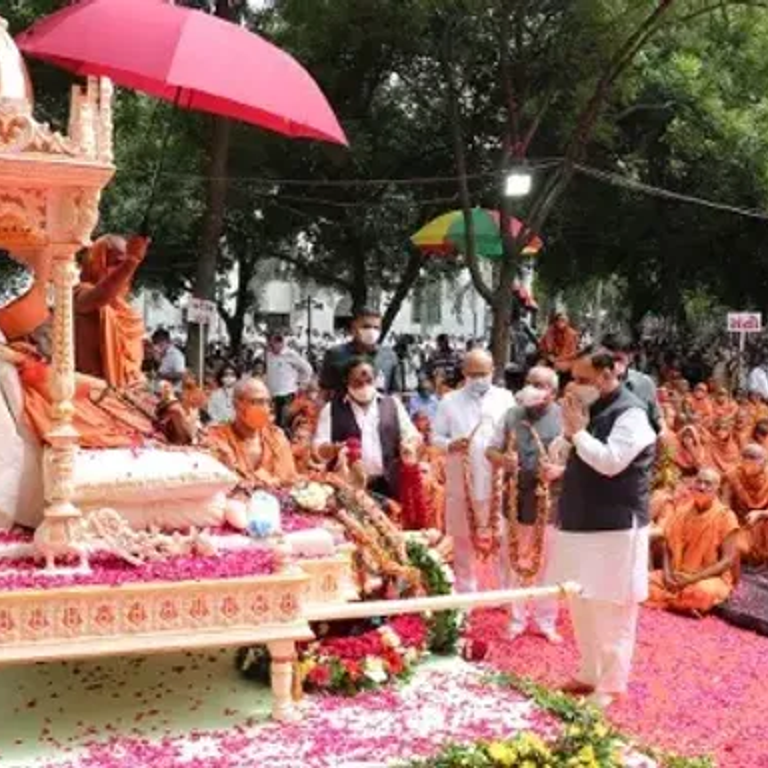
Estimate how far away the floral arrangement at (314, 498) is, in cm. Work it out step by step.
Edges: (288, 494), (334, 494)
Actual size ≈ 28.8 cm
Apparent size = 334 − 288 = 46 px
Focal length ≈ 1190 px
Depth = focal length × actual size / apparent size = 1190 × 28.8 / 46 = 745.0 cm
